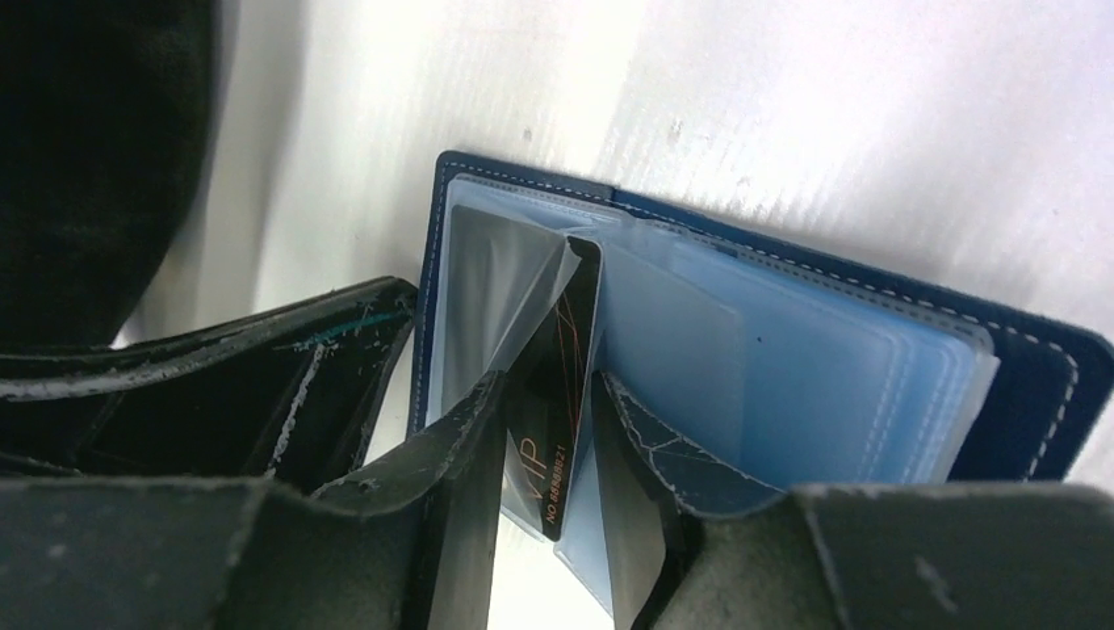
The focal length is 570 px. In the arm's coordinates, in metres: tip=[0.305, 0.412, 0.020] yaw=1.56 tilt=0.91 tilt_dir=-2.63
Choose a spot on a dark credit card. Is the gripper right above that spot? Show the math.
Dark credit card: at (568, 328)
Going straight down, the gripper lands at: (548, 380)
Error right in the image ≈ 0.010 m
Error up in the image ≈ 0.016 m
Image right, in the arm's axes = (cos(yaw), sin(yaw)) = (cos(1.56), sin(1.56)) = (0.011, 1.000)
Image up, in the arm's axes = (-sin(yaw), cos(yaw)) = (-1.000, 0.011)
Move = error right × image right + error up × image up = 0.010 × (0.011, 1.000) + 0.016 × (-1.000, 0.011) = (-0.016, 0.010) m
Goal = tip + move = (0.305, 0.412) + (-0.016, 0.010) = (0.289, 0.422) m
Distance to move = √((-0.016)² + 0.010²) = 0.019 m
Lined up (within 0.02 m)? 0.019 < 0.02, so yes
